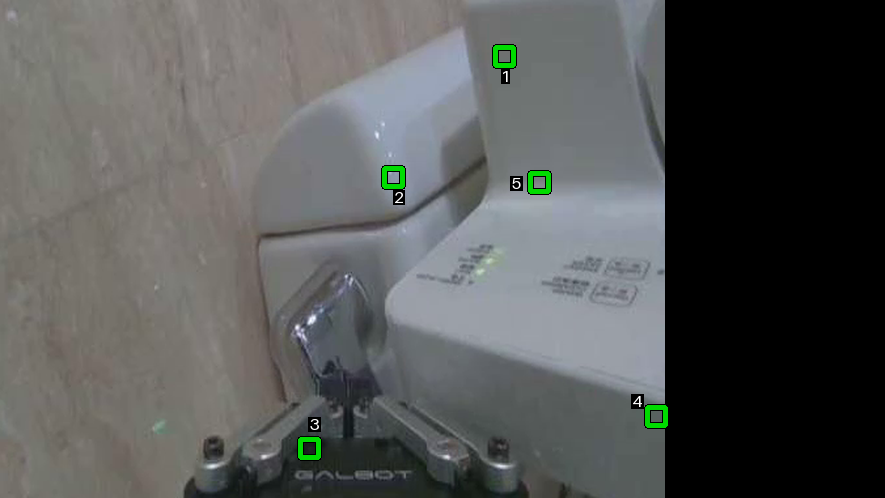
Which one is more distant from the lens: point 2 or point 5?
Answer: point 2
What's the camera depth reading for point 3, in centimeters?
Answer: about 14.3 centimetres
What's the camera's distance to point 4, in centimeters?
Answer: about 12.3 centimetres
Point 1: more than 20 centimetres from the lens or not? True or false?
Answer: true
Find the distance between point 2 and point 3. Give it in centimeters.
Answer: about 19.1 centimetres
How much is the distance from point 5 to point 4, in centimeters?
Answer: about 14.3 centimetres
